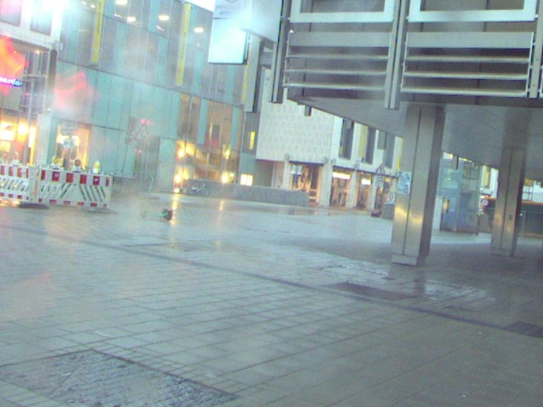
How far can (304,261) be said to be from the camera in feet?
43.4

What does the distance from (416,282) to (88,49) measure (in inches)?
2121

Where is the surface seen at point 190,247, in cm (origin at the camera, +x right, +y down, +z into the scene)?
(-148, 78, 1341)

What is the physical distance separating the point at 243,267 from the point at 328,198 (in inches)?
2512

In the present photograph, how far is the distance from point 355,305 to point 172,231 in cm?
834

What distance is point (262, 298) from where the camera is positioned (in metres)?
8.69

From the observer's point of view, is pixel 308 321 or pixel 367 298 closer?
pixel 308 321

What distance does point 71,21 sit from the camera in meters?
59.7

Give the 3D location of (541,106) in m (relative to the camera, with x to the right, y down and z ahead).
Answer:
(4.79, -1.67, 12.37)

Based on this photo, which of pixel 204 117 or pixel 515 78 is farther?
pixel 204 117

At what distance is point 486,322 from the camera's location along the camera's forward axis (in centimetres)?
858

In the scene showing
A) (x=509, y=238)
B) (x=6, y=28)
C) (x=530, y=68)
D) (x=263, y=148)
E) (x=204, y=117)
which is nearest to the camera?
(x=530, y=68)

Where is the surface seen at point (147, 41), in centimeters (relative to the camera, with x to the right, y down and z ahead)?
(-1110, -1415, 6607)

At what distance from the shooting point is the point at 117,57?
210 feet

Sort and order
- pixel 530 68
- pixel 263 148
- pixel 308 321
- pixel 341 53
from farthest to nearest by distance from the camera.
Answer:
pixel 263 148, pixel 341 53, pixel 530 68, pixel 308 321

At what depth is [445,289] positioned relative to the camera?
37.2 feet

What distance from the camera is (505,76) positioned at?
11.7m

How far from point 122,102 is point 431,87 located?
35.0 feet

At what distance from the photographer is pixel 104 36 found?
205 feet

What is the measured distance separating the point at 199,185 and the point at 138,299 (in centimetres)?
5438

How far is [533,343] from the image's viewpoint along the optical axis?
774 cm

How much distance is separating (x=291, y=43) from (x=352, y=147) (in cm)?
6475
